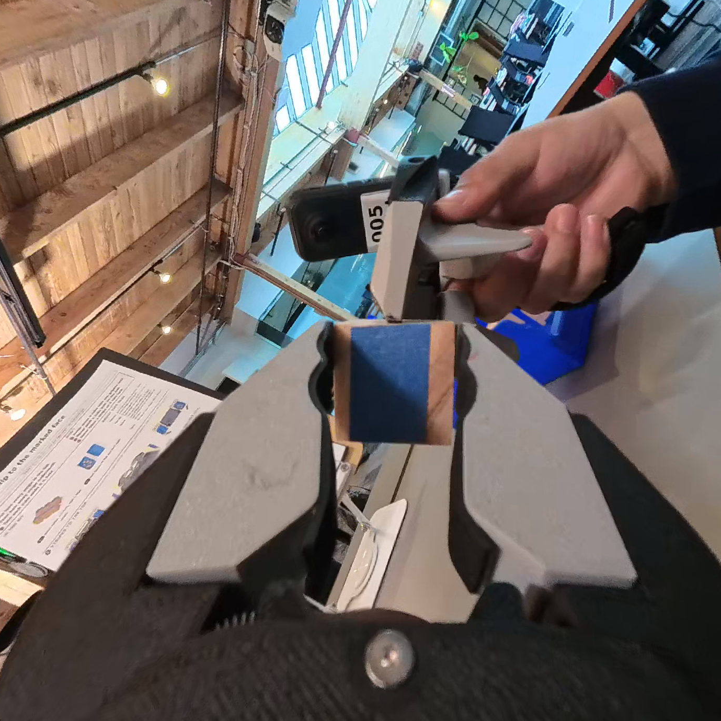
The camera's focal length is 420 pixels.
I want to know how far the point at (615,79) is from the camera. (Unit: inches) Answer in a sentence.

The point at (615,79) lies at roughly 125.7 in from the camera.

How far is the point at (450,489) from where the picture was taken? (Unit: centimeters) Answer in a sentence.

The camera sees the point at (450,489) at a depth of 7.5 cm.

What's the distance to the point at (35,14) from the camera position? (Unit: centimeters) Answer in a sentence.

The z-distance from the camera to the point at (35,14) is 254.9 cm.

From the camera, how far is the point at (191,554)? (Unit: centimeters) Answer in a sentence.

The range from the camera to the point at (191,554) is 6.7 cm.

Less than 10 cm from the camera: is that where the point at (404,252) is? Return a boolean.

False

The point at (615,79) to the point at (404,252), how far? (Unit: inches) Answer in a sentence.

Measured point to point, the point at (615,79) and the point at (404,252) are 166.9 in apart.

